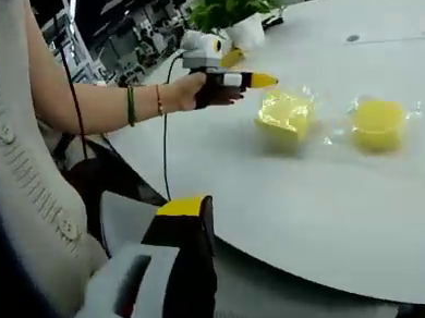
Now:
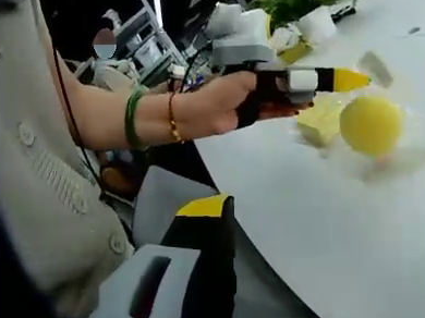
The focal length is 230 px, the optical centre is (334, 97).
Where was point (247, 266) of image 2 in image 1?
[254, 284]
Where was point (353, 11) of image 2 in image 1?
[280, 21]
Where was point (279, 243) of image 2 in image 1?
[287, 247]
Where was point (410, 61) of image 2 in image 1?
[357, 65]
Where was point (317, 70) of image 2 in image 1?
moved
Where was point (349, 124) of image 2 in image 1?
moved
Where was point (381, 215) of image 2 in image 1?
[383, 191]
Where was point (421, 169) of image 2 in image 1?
[402, 149]
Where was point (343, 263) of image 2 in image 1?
[367, 241]
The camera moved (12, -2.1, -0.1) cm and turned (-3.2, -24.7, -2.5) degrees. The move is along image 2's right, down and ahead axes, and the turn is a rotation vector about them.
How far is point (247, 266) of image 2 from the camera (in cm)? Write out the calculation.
Match in image 1: (254, 284)
Lens distortion: too large to triangulate
Depth ≈ 26.8 cm
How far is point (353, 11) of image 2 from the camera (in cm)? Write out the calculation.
Match in image 1: (280, 21)
Lens distortion: too large to triangulate
Depth ≈ 102.7 cm
